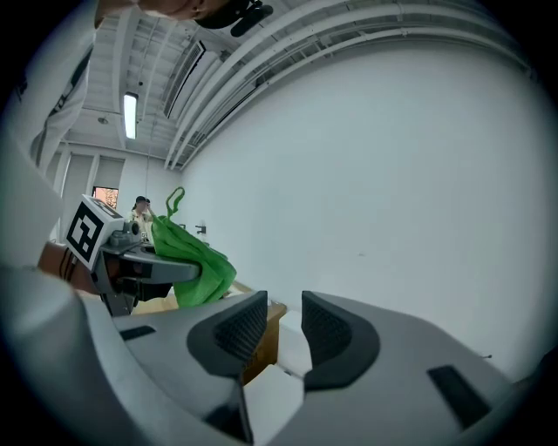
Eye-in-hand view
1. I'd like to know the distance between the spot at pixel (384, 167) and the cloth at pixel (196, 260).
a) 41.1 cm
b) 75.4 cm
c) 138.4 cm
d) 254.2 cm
b
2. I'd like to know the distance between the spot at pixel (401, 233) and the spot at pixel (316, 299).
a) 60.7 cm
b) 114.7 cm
a
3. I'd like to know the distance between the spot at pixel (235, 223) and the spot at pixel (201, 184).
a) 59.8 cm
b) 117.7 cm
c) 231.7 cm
b
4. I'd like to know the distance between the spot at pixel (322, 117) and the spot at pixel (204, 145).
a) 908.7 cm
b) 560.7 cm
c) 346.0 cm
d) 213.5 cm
d
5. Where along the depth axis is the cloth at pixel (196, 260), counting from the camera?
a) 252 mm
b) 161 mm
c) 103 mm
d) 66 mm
b
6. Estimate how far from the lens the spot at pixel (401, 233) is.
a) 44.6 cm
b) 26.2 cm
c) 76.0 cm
a
